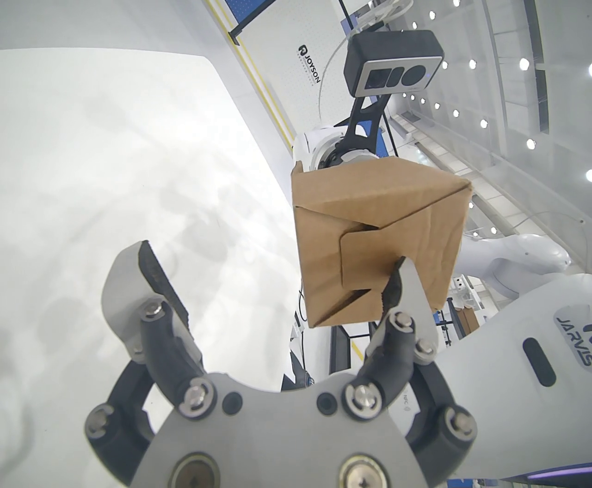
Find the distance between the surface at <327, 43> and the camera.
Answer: 2.21 meters
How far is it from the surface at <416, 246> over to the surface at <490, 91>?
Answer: 5.95 meters
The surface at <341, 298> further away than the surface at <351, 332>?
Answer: no
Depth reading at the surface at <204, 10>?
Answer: 1.97 meters
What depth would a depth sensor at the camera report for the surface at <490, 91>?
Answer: 3.71 meters
